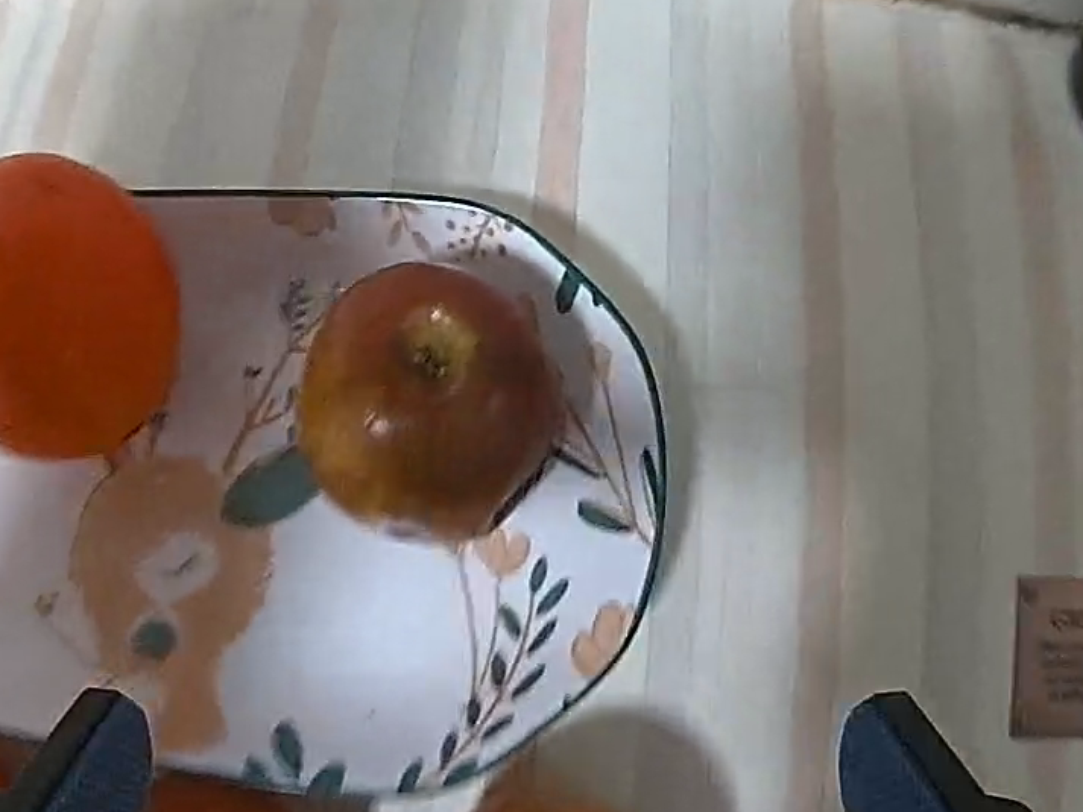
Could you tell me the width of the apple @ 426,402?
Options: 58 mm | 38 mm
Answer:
58 mm
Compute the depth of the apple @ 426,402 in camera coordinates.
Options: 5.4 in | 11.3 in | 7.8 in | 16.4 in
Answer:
7.8 in
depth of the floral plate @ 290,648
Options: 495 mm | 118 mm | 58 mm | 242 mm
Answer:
242 mm
